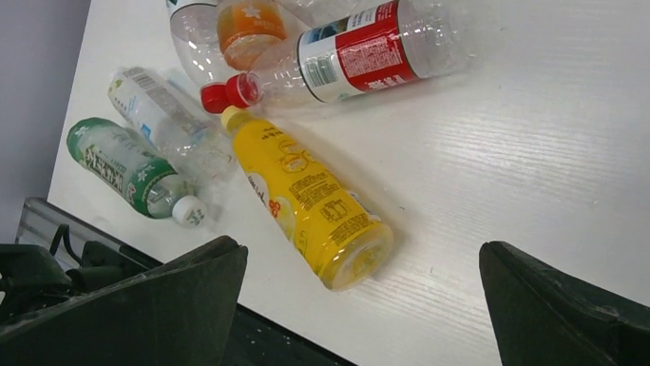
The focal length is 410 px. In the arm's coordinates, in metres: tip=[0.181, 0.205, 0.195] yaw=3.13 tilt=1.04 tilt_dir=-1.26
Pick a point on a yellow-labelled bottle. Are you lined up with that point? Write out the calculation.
Yellow-labelled bottle: pixel (335, 231)
Spot straight below the gripper: (480, 237)
Error right in the picture ≈ -0.089 m
Error up in the picture ≈ 0.004 m
Picture right, in the arm's axes = (cos(yaw), sin(yaw)) = (cos(3.13), sin(3.13)) = (-1.000, 0.012)
Picture up, in the arm's axes = (-sin(yaw), cos(yaw)) = (-0.012, -1.000)
Move = error right · picture right + error up · picture up = -0.089 · (-1.000, 0.012) + 0.004 · (-0.012, -1.000) = (0.089, -0.005) m
Goal = tip + move = (0.181, 0.205) + (0.089, -0.005) = (0.270, 0.200) m
Distance to move = √(0.089² + (-0.005)²) = 0.089 m
Lined up (within 0.02 m)? 0.089 ≥ 0.02, so no
